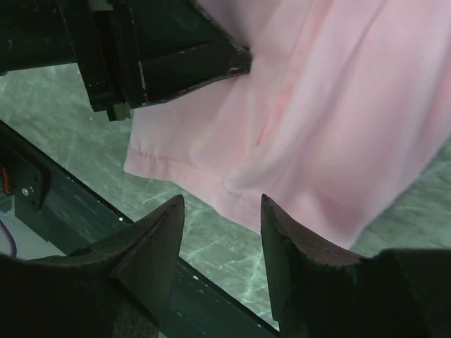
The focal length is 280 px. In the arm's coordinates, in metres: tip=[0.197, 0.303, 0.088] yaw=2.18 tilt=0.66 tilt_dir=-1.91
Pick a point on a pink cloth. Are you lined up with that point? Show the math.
Pink cloth: pixel (337, 119)
Going straight down, the gripper lands at: (253, 171)
Offset right in the image ≈ 0.048 m
Offset up in the image ≈ 0.036 m
Image right, in the arm's axes = (cos(yaw), sin(yaw)) = (cos(2.18), sin(2.18)) = (-0.572, 0.820)
Image up, in the arm's axes = (-sin(yaw), cos(yaw)) = (-0.820, -0.572)
Move = offset right × image right + offset up × image up = 0.048 × (-0.572, 0.820) + 0.036 × (-0.820, -0.572) = (-0.057, 0.019) m
Goal = tip + move = (0.197, 0.303) + (-0.057, 0.019) = (0.140, 0.322) m
Length of the move = √((-0.057)² + 0.019²) = 0.060 m
Lined up (within 0.02 m)? 0.060 ≥ 0.02, so no
